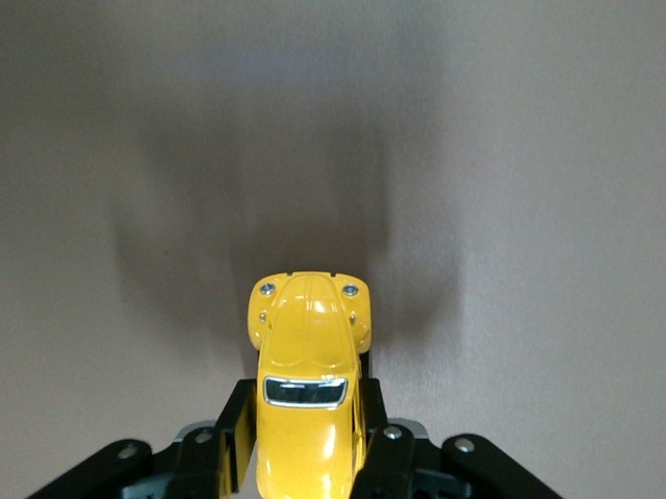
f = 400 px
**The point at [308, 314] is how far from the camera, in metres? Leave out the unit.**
0.137

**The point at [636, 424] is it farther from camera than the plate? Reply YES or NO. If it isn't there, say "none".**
none

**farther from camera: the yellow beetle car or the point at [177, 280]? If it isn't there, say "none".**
point at [177, 280]

